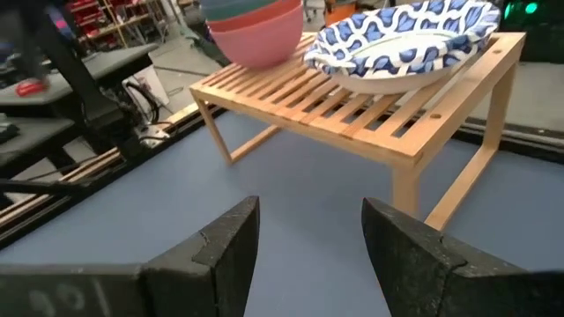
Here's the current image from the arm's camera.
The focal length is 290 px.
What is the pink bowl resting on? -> A slatted wooden rack.
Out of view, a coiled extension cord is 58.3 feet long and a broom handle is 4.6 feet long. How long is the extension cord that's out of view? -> The extension cord is 58.3 feet long.
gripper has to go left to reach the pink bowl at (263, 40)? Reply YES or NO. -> YES
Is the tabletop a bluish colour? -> Yes, it is.
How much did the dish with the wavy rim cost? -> The photo can't tell me what that dish cost.
